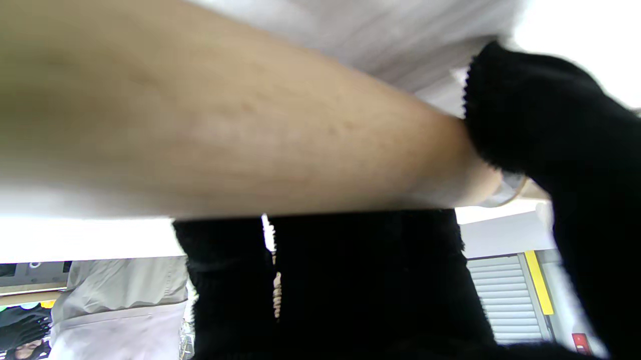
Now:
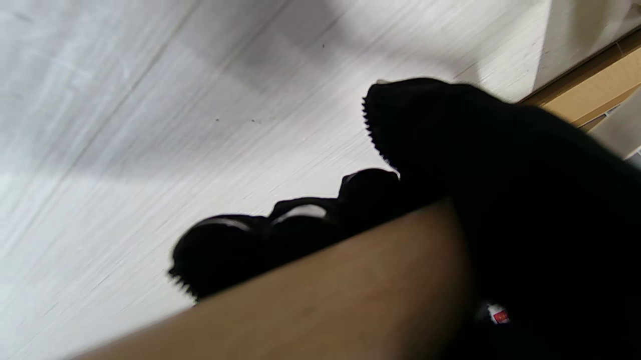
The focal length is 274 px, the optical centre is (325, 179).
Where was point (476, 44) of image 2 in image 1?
out of view
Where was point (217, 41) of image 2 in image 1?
out of view
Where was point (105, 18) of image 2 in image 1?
out of view
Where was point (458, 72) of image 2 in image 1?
out of view
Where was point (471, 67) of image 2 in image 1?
out of view
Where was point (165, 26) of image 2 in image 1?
out of view
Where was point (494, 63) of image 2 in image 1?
out of view
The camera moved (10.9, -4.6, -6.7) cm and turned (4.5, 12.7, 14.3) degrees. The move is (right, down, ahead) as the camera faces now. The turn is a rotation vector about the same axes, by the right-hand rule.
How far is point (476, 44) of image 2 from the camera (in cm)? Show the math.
Match in image 1: out of view, so can't triangulate
Depth ≈ 13.6 cm
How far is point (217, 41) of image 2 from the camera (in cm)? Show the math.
Match in image 1: out of view, so can't triangulate
Depth ≈ 8.8 cm
